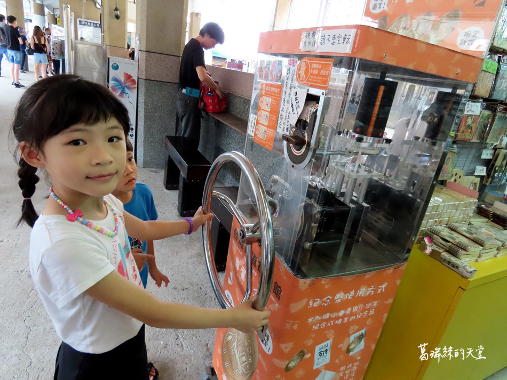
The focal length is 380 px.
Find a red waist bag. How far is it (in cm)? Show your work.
Position in the image: (211, 99)
Opposite edges: (200, 82), (223, 111)
Size in pixels = sqrt((223 - 200)**2 + (111 - 82)**2) = 37 px
Physical size ~ 33.2 cm
Distance = focal length * physical size / size in pixels = 380 * 33.2 / 37 = 341.0 cm
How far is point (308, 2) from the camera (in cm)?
123.5
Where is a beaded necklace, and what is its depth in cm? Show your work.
Position in the image: (86, 221)
Opposite edges: (49, 194), (117, 231)
Size in pixels = sqrt((117 - 49)**2 + (231 - 194)**2) = 77 px
Physical size ~ 17.2 cm
Distance = focal length * physical size / size in pixels = 380 * 17.2 / 77 = 84.9 cm
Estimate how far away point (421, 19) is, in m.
1.36
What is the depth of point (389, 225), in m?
1.27
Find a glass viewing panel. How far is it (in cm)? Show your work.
Position in the image: (349, 161)
Opposite edges: (293, 272), (397, 67)
Size in pixels = sqrt((397 - 293)**2 + (272 - 67)**2) = 230 px
Physical size ~ 68.5 cm
Distance = focal length * physical size / size in pixels = 380 * 68.5 / 230 = 113.2 cm
